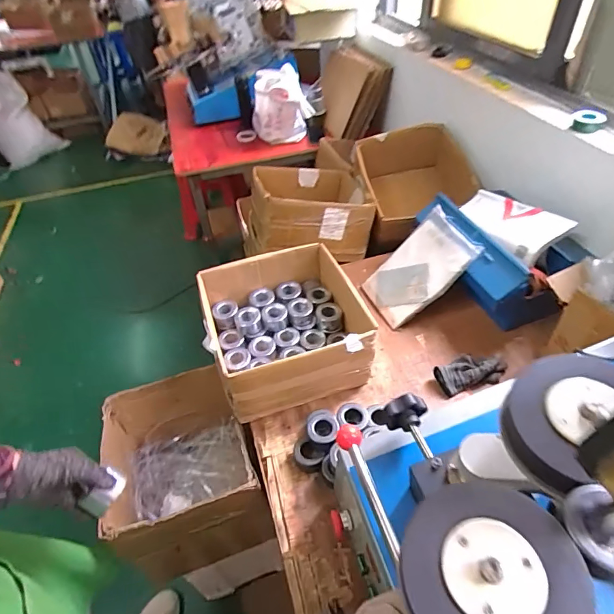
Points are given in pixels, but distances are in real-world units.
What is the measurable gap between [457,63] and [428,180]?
360 millimetres

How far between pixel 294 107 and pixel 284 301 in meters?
1.019

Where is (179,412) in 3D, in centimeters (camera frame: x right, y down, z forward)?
(-31.8, 26.2, 103.3)

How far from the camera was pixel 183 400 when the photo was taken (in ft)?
3.335

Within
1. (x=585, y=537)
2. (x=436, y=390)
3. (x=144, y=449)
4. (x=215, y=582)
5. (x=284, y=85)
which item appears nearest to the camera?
(x=585, y=537)

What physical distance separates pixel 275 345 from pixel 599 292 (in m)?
0.661

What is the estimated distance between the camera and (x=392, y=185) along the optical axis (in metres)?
1.491

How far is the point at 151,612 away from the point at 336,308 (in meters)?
0.956

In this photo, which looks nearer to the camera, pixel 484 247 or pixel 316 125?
pixel 484 247

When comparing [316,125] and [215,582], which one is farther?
[316,125]

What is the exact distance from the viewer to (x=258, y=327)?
3.255 ft

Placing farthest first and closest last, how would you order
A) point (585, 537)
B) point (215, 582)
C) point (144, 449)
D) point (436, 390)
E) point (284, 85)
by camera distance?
point (284, 85), point (215, 582), point (144, 449), point (436, 390), point (585, 537)

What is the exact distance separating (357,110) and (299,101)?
0.240 m

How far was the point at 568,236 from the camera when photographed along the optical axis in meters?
0.922

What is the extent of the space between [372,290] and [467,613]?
2.842ft

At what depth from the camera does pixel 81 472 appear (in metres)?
0.532

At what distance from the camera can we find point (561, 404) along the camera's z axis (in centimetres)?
38.8

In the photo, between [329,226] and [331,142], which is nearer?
[329,226]

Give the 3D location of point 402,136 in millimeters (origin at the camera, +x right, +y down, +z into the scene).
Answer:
(310, -555, 1353)

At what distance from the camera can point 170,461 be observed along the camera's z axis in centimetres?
100.8

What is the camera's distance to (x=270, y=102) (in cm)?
162.9

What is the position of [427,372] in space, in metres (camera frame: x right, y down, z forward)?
(0.277, 0.150, 0.954)

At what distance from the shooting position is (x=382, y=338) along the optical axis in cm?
102.5
